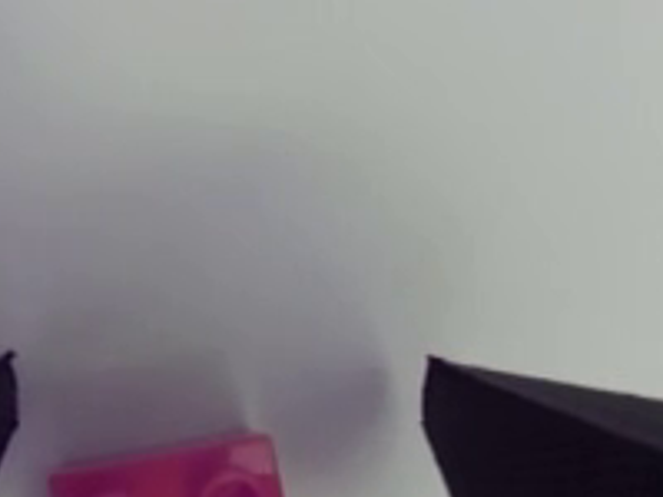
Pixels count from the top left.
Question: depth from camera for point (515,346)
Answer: 13.6 centimetres.

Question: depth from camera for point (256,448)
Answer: 10.2 centimetres.

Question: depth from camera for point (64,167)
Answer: 11.9 centimetres.

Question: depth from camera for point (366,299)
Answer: 13.0 centimetres.

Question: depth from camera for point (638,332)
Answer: 14.5 centimetres.

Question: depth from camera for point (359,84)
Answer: 13.7 centimetres.

